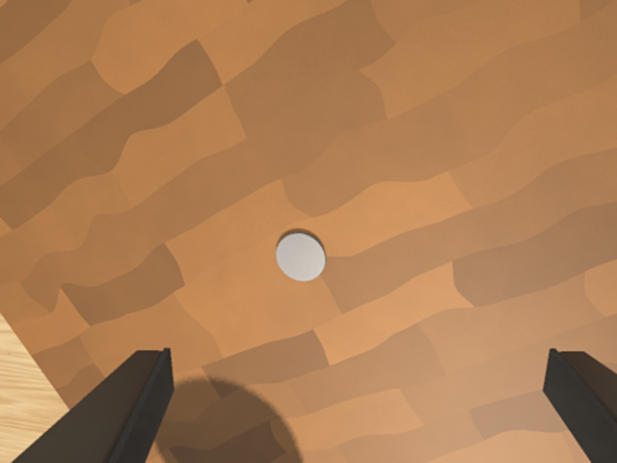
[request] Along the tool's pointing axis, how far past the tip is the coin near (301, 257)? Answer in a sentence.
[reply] Along the tool axis, the coin near (301, 257) sits beyond the tool tip by 12.3 cm.
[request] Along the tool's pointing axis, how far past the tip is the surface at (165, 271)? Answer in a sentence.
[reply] Along the tool axis, the surface at (165, 271) sits beyond the tool tip by 14.4 cm.
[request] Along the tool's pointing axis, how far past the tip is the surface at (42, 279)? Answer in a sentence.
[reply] Along the tool axis, the surface at (42, 279) sits beyond the tool tip by 16.5 cm.
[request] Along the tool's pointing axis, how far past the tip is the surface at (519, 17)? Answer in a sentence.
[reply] Along the tool axis, the surface at (519, 17) sits beyond the tool tip by 10.1 cm.
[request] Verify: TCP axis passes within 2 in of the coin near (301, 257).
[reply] Yes
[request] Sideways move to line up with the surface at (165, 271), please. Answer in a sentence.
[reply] I need to move sideways to line up with the surface at (165, 271), and the move is 8.1 cm left.
